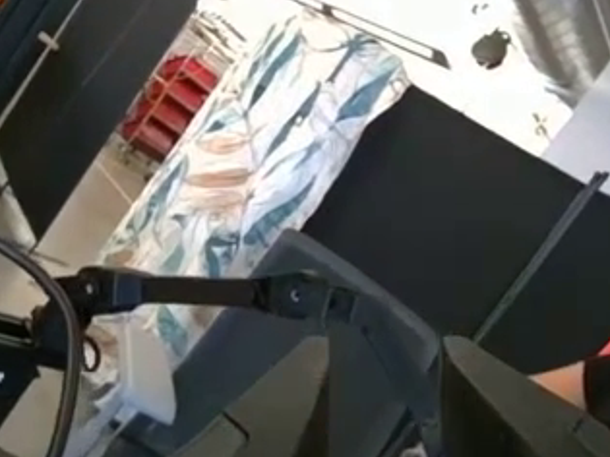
How far into the scene is point [549, 68], counting from the camera?
[A] 6.8 meters [B] 3.3 meters

B

Depth estimate for point [572, 82], please.
[A] 5.2 meters [B] 3.3 meters

B

Would you say point [479, 314] sits under 0.9 meters away from the camera?
[A] No [B] Yes

A

Not the pixel distance, the real one: how far is point [101, 59] from point [111, 84]?
[A] 0.1 meters [B] 0.3 meters

B

At what distance from the camera does point [417, 8] appear?
[A] 6.2 meters [B] 2.5 meters [C] 3.9 meters [D] 1.5 meters

C

From this vantage point, how far off is point [101, 59]?
[A] 2.2 meters [B] 3.9 meters [C] 11.8 meters [D] 6.8 meters

B

